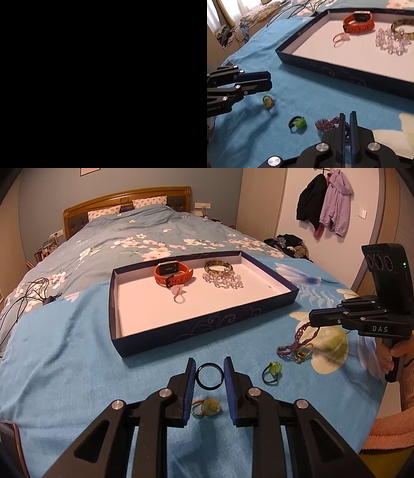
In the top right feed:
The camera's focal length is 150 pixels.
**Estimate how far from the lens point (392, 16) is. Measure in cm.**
25.8 cm

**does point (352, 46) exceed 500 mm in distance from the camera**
no

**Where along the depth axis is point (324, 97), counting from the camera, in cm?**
21.1 cm

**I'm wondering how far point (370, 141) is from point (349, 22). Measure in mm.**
305 mm

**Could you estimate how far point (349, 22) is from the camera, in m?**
0.326 m

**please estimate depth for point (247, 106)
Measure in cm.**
27.5 cm

